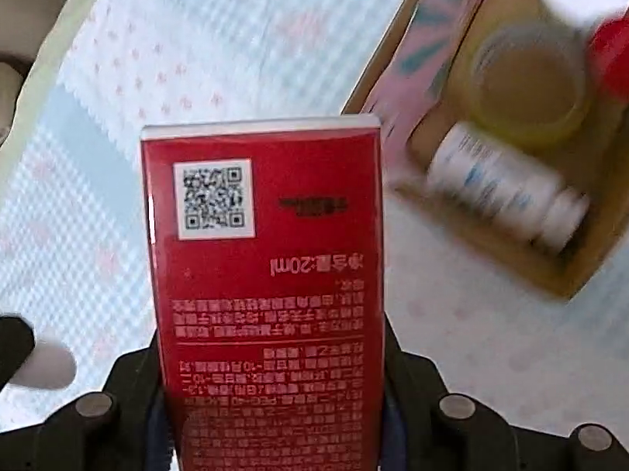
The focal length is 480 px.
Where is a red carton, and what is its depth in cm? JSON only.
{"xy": [264, 216], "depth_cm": 8.1}
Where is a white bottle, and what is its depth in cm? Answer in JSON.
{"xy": [523, 195], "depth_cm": 27.6}
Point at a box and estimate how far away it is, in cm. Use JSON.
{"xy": [393, 77], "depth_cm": 34.0}
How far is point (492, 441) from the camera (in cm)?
6.5
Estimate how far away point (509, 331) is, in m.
0.31
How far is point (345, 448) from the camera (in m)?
0.09
